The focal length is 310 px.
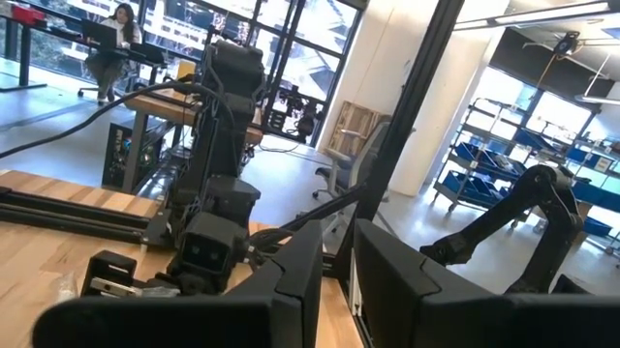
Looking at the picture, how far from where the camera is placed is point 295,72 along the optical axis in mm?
4265

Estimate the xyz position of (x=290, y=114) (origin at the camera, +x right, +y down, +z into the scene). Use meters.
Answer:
(-0.183, -0.524, 2.630)

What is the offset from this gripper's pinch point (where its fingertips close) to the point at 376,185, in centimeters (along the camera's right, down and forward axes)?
(12.1, -0.2, 53.2)

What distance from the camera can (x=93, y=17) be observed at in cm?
339.1

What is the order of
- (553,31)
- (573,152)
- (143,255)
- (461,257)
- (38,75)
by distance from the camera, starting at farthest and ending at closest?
(573,152) > (553,31) > (38,75) > (461,257) > (143,255)

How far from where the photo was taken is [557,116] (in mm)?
4404

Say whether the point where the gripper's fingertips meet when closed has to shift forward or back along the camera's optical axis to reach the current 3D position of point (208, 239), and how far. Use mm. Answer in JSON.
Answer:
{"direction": "forward", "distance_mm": 189}

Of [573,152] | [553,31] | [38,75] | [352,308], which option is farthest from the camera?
[573,152]

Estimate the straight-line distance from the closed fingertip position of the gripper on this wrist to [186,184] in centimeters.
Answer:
51.6

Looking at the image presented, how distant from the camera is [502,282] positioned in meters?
2.910

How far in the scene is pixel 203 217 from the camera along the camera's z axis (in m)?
0.321

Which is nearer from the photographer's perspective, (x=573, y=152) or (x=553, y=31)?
(x=553, y=31)

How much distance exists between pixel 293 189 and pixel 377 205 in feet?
8.469

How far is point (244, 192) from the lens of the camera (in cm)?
37.0

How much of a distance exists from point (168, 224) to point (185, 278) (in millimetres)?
367

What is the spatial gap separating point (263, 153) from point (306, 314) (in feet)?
13.231

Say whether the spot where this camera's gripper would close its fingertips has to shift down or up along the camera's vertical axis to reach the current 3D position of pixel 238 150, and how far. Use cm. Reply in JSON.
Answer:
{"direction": "up", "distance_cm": 5.6}

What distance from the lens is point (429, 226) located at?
3535mm

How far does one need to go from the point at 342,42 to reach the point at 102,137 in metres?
3.044

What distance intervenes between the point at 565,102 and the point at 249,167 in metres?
4.441

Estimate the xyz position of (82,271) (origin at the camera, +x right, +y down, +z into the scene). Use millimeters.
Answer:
(-371, 153, 501)

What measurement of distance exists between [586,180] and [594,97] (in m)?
1.156

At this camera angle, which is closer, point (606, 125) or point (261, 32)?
point (261, 32)

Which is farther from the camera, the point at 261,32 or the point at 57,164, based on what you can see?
the point at 261,32

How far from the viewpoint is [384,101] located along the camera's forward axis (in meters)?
4.345

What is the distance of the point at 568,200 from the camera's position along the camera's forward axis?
61.7 centimetres

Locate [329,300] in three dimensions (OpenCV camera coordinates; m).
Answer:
(0.036, 0.252, 0.638)
